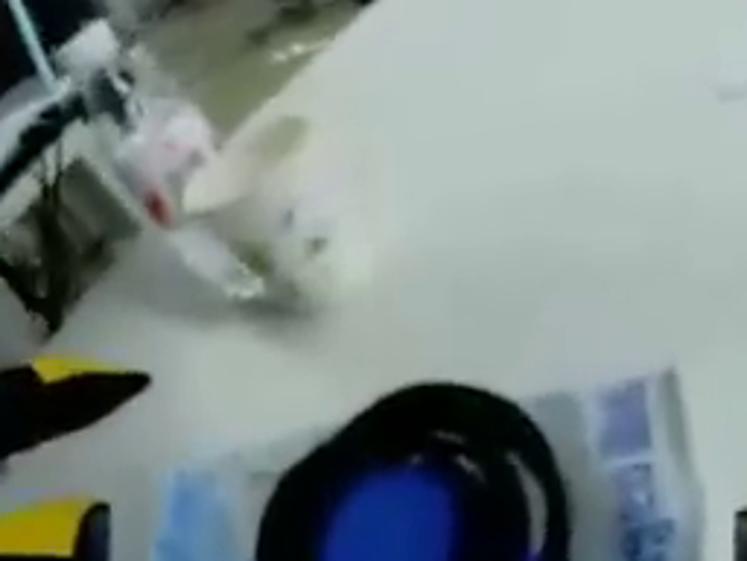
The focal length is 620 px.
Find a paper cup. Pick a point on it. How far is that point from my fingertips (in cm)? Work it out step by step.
Where the fingertips would meet: at (462, 495), depth ≈ 12.8 cm
Paper cup: at (255, 200), depth ≈ 26.7 cm
Forward = object depth − fingertip depth = 26.7 − 12.8 = 13.9 cm
Right of the fingertips ≈ -8.0 cm
Down from the fingertips ≈ -7.4 cm
Total distance = √(forward² + right² + down²) = √(13.9² + (-8.0)² + (-7.4)²) = 17.7 cm
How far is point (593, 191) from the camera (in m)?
0.284
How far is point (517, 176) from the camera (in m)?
0.322
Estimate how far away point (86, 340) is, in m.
0.428
